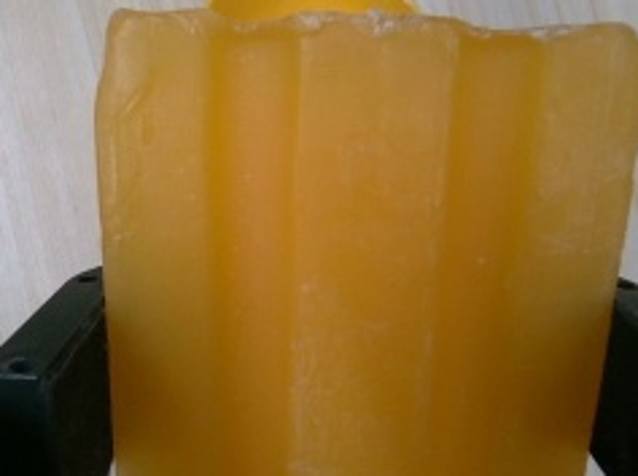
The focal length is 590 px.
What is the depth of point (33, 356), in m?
0.068
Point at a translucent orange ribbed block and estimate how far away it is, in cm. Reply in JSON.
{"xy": [370, 294], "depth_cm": 7.1}
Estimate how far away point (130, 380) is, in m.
0.077
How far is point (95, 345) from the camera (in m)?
0.077
